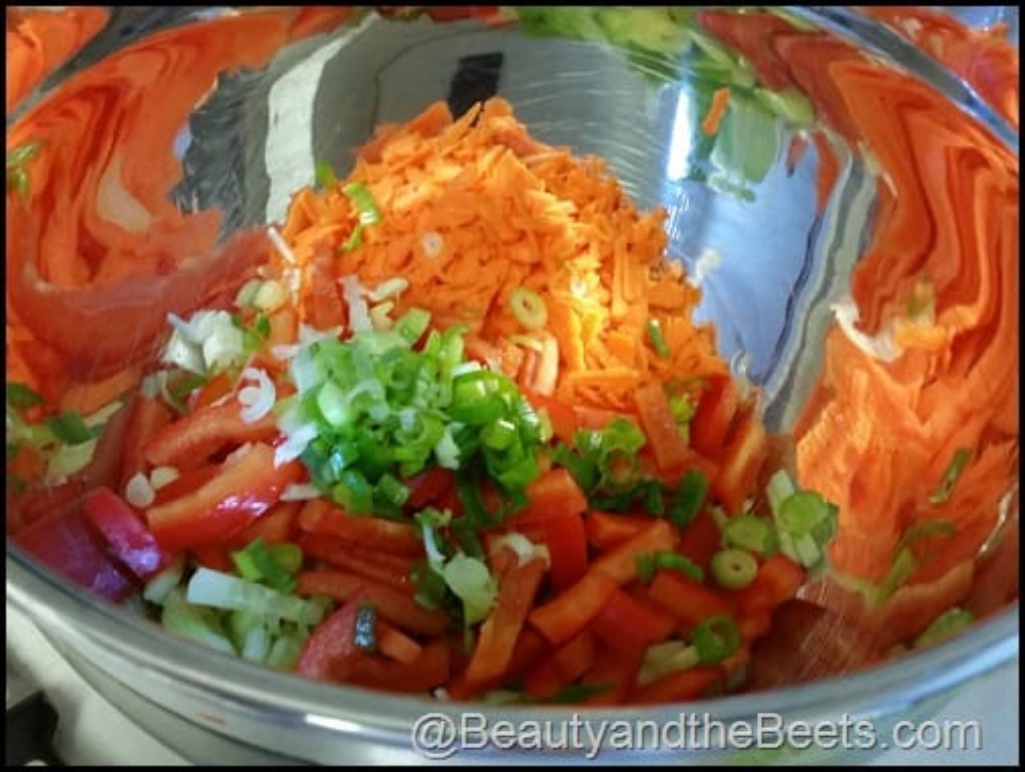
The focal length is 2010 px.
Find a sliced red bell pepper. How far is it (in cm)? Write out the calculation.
Location: (223, 499)
Endpoints: (156, 537), (296, 460)
Size in the image = √((296 - 156)² + (537 - 460)²) = 160 px
Real size ≈ 3.9 cm
Distance from the camera = focal length × real size / size in the image = 2010 × 3.9 / 160 = 49.0 cm
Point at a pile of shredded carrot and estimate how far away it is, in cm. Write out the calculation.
Location: (505, 246)
Endpoints: (306, 189), (724, 367)
Size in the image = √((724 - 306)² + (367 - 189)²) = 454 px
Real size ≈ 12.4 cm
Distance from the camera = focal length × real size / size in the image = 2010 × 12.4 / 454 = 54.9 cm
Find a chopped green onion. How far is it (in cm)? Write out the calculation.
Location: (250, 596)
Endpoints: (189, 582), (323, 614)
Size in the image = √((323 - 189)² + (614 - 582)²) = 138 px
Real size ≈ 3.3 cm
Distance from the camera = focal length × real size / size in the image = 2010 × 3.3 / 138 = 48.1 cm
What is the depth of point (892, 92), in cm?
51.9
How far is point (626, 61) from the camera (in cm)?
55.9
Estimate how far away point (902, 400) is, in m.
0.500
